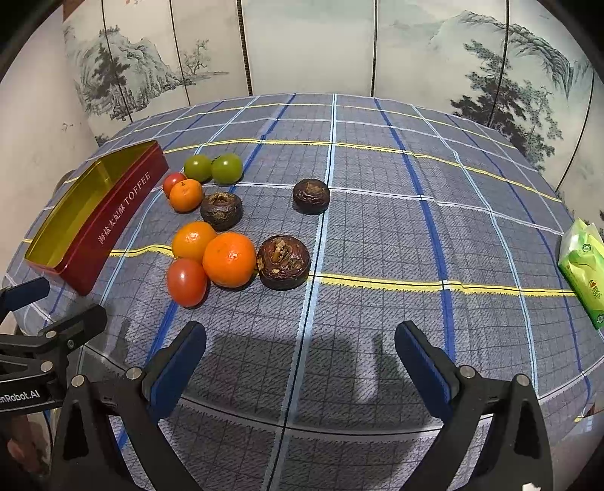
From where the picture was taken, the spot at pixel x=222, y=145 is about 12.6 inches away.
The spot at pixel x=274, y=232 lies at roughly 7.9 inches from the camera.
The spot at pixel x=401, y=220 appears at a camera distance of 8.0 inches.
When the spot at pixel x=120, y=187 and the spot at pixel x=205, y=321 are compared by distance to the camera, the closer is the spot at pixel x=205, y=321.
